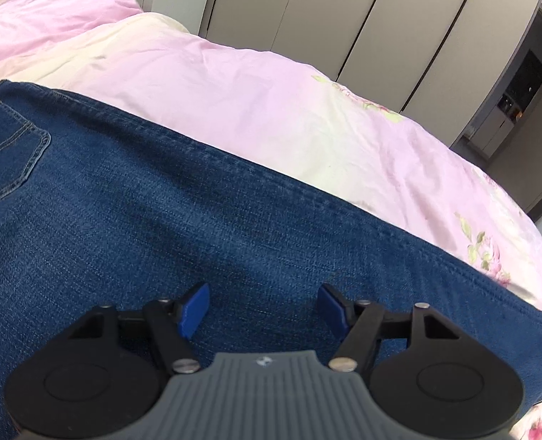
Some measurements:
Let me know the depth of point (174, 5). Around 0.920 m.
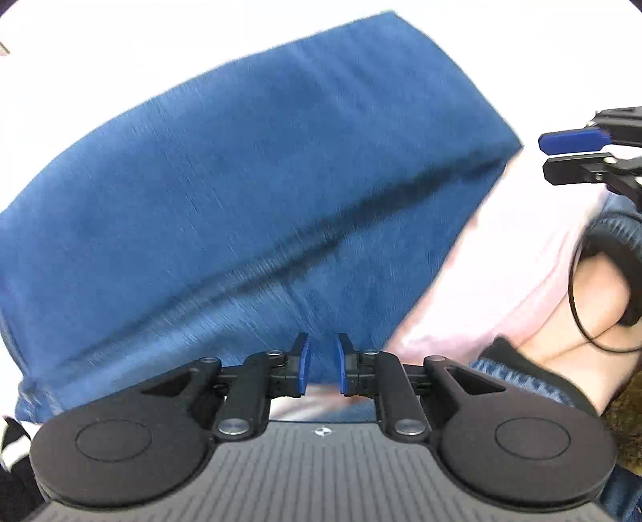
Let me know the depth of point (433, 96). Around 0.220 m.
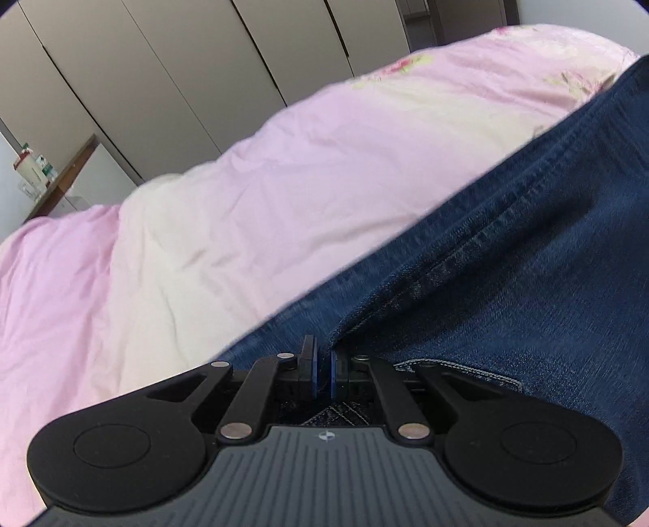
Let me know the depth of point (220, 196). Around 0.346 m.
